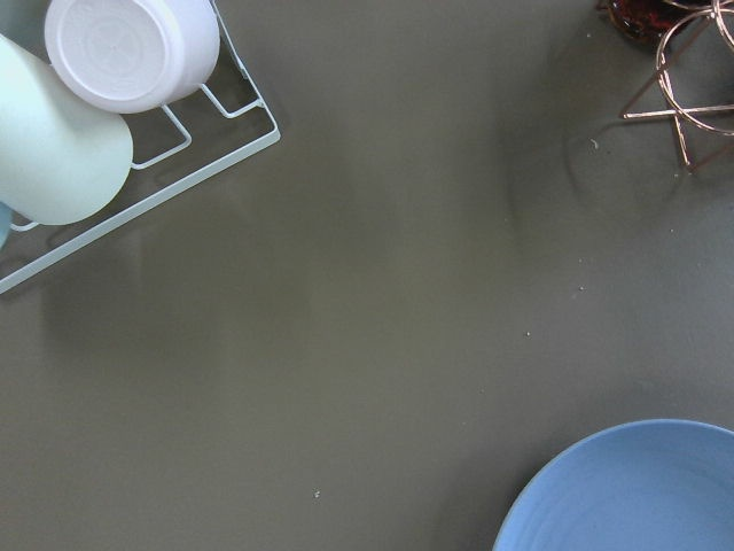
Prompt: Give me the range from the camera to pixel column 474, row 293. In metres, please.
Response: ~0.362m

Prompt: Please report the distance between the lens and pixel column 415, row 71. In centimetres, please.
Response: ~39.2cm

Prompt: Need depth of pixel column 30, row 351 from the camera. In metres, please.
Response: ~0.356m

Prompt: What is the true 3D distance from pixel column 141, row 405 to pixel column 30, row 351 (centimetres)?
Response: ~8.5cm

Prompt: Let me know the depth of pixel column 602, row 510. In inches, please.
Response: ~13.2in

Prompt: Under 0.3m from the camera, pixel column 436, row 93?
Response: no

